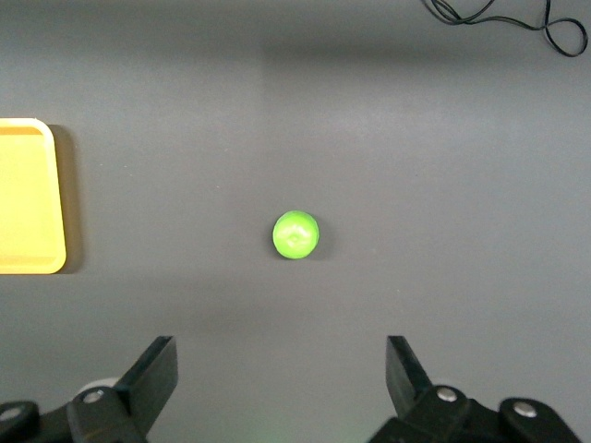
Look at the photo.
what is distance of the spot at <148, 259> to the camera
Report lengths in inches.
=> That's 25.5 in.
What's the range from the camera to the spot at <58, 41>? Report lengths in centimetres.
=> Maybe 59.6 cm.
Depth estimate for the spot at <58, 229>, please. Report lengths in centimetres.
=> Approximately 61.5 cm.
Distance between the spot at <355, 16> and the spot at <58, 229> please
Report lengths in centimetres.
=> Roughly 61.8 cm.
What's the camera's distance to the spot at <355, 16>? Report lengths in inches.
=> 22.6 in.
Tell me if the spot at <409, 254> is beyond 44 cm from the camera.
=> Yes
